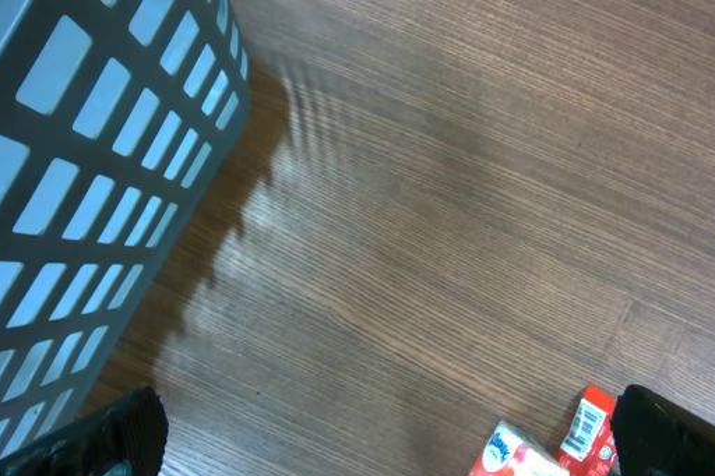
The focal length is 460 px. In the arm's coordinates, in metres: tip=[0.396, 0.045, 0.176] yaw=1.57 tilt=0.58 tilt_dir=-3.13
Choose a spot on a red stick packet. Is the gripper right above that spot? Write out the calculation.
Red stick packet: pixel (588, 454)
Where the gripper would land: (391, 344)
Offset right in the image ≈ 0.116 m
Offset up in the image ≈ -0.062 m
Image right, in the arm's axes = (cos(yaw), sin(yaw)) = (cos(1.57), sin(1.57)) = (0.001, 1.000)
Image up, in the arm's axes = (-sin(yaw), cos(yaw)) = (-1.000, 0.001)
Move = offset right × image right + offset up × image up = 0.116 × (0.001, 1.000) + (-0.062) × (-1.000, 0.001) = (0.062, 0.116) m
New position = tip + move = (0.396, 0.045) + (0.062, 0.116) = (0.458, 0.161) m
Length of the move = √(0.062² + 0.116²) = 0.132 m
Lined up (within 0.02 m)? 0.132 ≥ 0.02, so no
